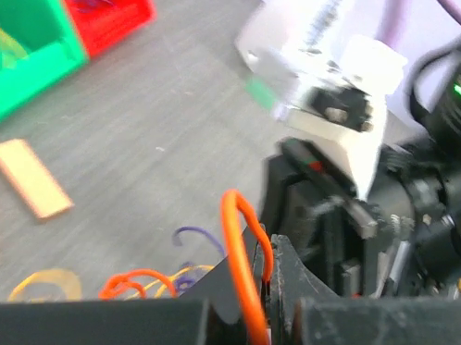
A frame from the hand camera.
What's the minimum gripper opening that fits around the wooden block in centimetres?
Roughly 2.8 cm.
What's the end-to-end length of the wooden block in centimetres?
Roughly 7.7 cm.
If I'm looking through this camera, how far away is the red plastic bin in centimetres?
Roughly 40.9 cm.
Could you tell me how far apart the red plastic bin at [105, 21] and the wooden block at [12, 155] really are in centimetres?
Roughly 17.2 cm.
